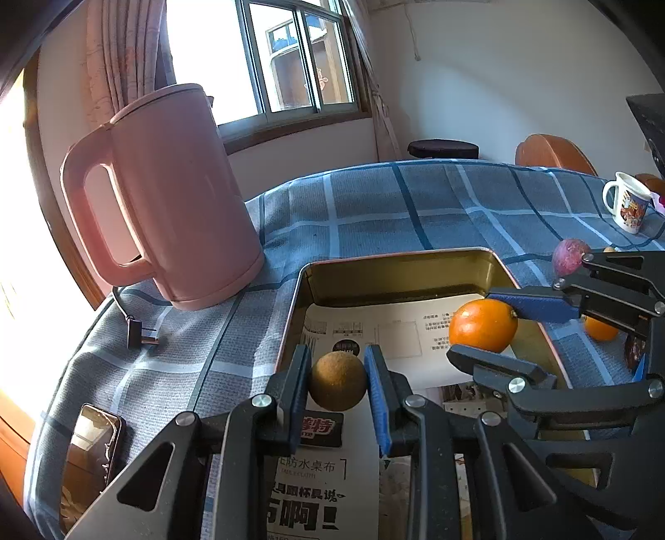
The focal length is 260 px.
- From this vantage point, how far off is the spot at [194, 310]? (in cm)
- about 24.8 centimetres
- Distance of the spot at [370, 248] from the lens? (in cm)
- about 28.2 centimetres
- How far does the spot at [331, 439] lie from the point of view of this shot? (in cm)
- about 12.6 centimetres
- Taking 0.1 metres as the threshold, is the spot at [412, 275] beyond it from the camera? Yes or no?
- yes
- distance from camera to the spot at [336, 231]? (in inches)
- about 12.2 inches
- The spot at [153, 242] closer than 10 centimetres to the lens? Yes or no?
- no
